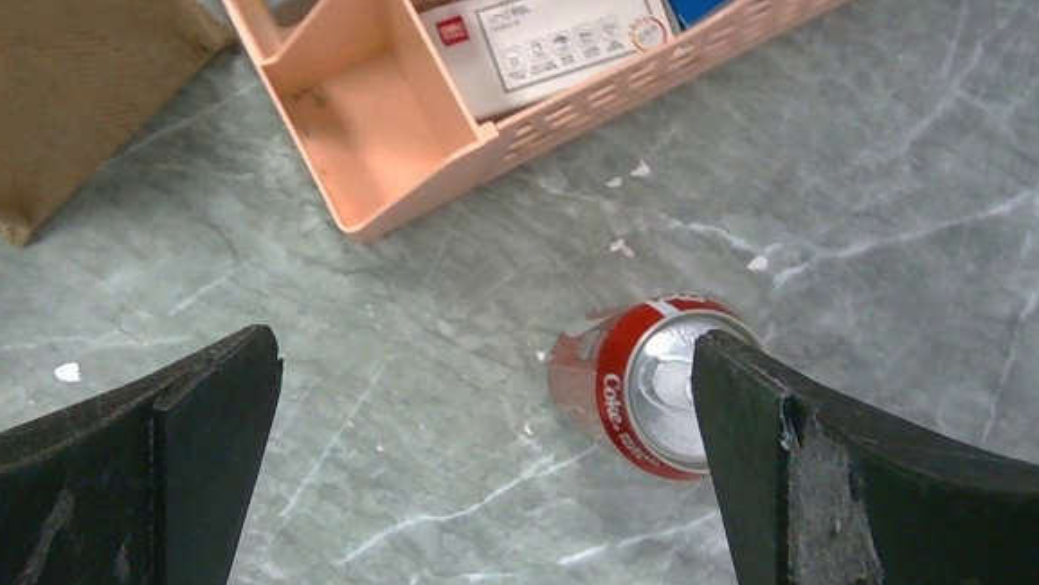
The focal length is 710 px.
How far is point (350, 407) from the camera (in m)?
0.332
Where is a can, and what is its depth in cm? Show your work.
Location: (620, 366)
Endpoints: (614, 446), (679, 295)
Span in the image = √((679 - 614)² + (446 - 295)²) = 164 px
True span ≈ 5.7 cm
Depth = focal length × true span / span in the image = 710 × 5.7 / 164 = 24.7 cm
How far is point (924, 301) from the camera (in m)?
0.375
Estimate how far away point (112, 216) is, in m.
0.328
